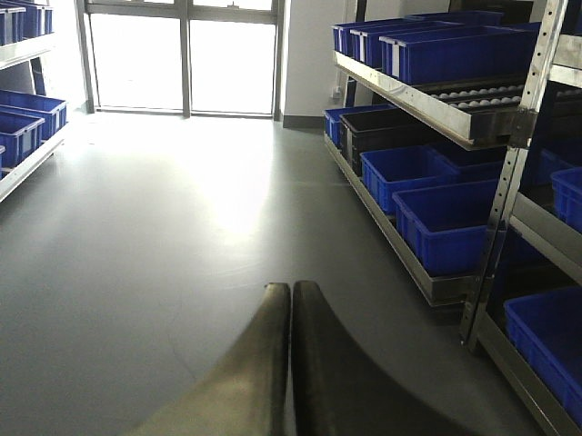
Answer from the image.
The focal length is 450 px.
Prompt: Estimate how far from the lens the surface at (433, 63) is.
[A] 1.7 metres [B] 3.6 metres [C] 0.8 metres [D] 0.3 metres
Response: A

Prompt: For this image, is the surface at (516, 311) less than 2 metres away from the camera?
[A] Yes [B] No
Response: A

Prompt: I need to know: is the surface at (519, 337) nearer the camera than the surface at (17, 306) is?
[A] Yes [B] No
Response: A

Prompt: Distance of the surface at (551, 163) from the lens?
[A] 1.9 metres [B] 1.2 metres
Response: B

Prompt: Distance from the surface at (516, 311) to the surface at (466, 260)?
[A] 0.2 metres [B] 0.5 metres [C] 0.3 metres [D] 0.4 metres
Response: C

